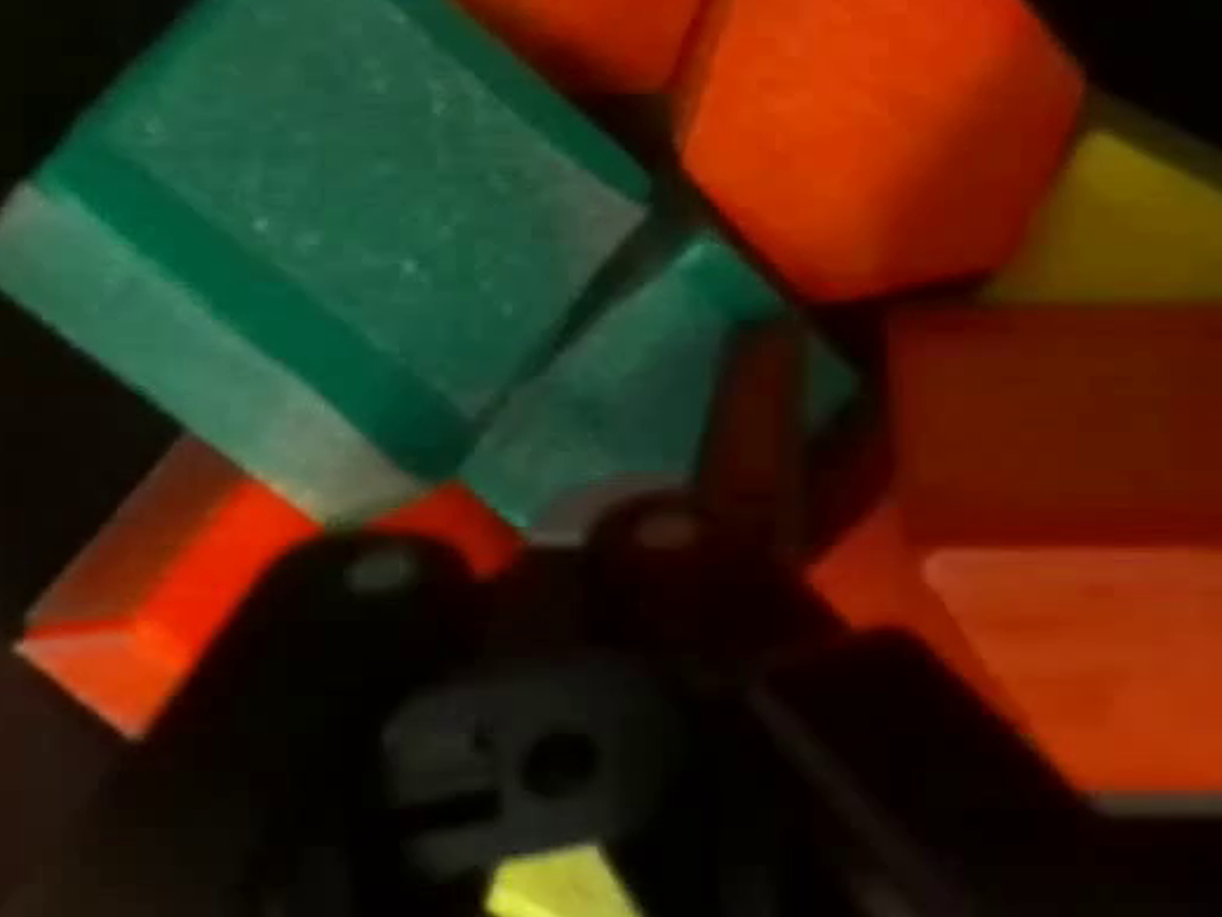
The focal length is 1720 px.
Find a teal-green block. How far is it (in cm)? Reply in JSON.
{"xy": [316, 224], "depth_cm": 14.6}
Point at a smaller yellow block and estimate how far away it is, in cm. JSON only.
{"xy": [1162, 224], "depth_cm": 16.3}
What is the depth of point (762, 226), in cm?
16.4
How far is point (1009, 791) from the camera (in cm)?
8.8
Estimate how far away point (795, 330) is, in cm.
15.5
